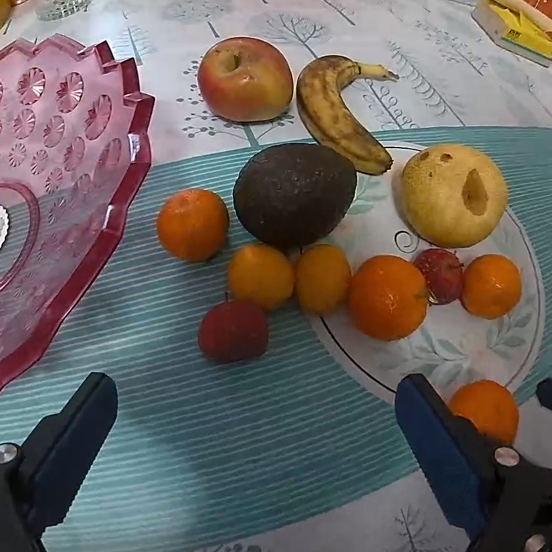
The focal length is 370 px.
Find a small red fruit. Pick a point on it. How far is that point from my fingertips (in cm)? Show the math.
Where the fingertips would meet: pixel (251, 373), depth ≈ 13.1 cm
Small red fruit: pixel (232, 329), depth ≈ 16.9 cm
Forward = object depth - fingertip depth = 16.9 - 13.1 = 3.8 cm
Right of the fingertips ≈ -0.9 cm
Down from the fingertips ≈ -1.1 cm
Distance = √(forward² + right² + down²) = √(3.8² + (-0.9)² + (-1.1)²) = 4.1 cm
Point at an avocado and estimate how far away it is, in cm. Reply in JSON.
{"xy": [292, 194], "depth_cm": 18.0}
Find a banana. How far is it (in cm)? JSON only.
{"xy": [335, 110], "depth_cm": 23.2}
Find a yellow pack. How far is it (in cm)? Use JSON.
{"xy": [518, 30], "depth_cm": 35.5}
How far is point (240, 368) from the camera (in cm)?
18.7
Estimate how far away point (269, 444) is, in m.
0.172
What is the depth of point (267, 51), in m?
0.218
